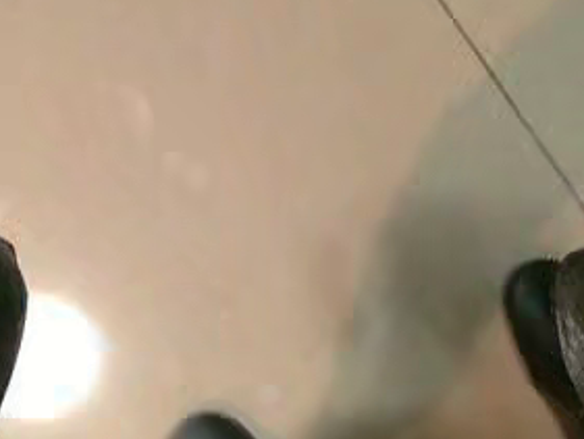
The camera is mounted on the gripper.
Taking depth into account, what's the distance between the spot at pixel (383,319) and the spot at pixel (206,13)? A straight line from the spot at pixel (383,319) to the spot at pixel (206,13) would be 28.3 centimeters long.
Is the spot at pixel (289,371) more than 40 centimeters from where the picture was taken? yes
how far between the spot at pixel (246,234) and the spot at pixel (192,3) In the real scene, the spot at pixel (246,234) and the spot at pixel (192,3) are separated by 19.2 centimeters, point to point.
Measure how far the spot at pixel (289,371) and the spot at pixel (183,111) are from each other. In the real scene, the spot at pixel (289,371) and the spot at pixel (183,111) are separated by 22.1 centimeters, point to point.
